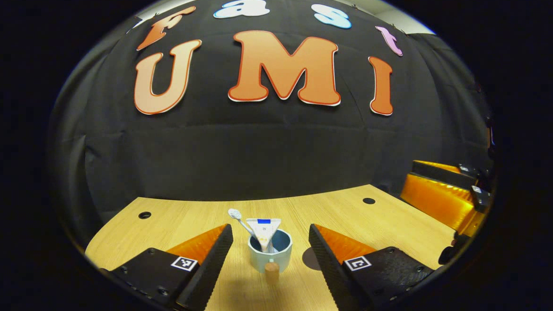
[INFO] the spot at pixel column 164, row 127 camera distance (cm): 44.1
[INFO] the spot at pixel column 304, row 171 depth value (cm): 59.6
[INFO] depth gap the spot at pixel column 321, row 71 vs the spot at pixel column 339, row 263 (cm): 40.6
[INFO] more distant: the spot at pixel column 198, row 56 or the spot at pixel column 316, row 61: spot at pixel column 316, row 61
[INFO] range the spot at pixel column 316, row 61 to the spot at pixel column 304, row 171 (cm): 49.9
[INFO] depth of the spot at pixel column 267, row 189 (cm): 59.2
